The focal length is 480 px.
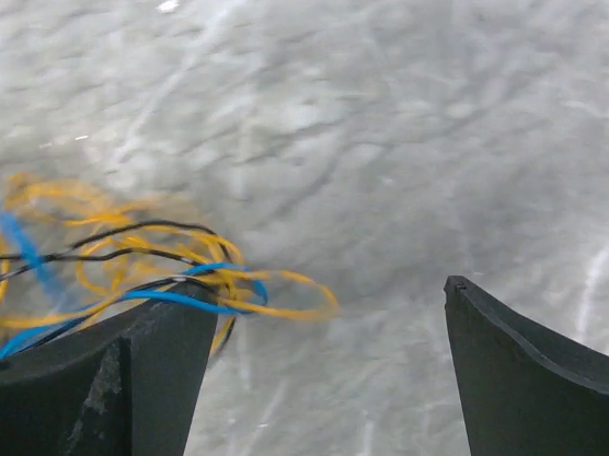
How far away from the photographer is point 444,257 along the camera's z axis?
0.177 meters

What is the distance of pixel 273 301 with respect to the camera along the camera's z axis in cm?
17.2

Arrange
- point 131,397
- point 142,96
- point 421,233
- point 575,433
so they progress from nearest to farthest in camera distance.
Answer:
point 575,433 < point 131,397 < point 142,96 < point 421,233

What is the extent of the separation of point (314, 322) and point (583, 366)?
0.367 ft

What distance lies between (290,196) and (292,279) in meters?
0.030

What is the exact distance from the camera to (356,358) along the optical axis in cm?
18.1

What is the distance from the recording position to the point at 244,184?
162mm

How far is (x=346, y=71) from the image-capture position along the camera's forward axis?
15.8 cm

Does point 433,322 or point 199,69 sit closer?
point 199,69

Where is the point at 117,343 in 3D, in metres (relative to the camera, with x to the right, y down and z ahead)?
(-0.035, 0.022, 0.092)

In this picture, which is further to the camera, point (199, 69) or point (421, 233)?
point (421, 233)

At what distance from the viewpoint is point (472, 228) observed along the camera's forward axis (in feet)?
0.576

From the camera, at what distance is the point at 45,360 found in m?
0.083

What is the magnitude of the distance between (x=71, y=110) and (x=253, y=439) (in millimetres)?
131

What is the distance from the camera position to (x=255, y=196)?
0.535ft

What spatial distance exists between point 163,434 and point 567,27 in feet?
0.599

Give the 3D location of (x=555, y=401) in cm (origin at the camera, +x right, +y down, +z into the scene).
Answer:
(3.7, 2.6, 6.7)

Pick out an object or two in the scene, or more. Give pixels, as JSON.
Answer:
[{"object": "cables", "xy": [72, 261]}]
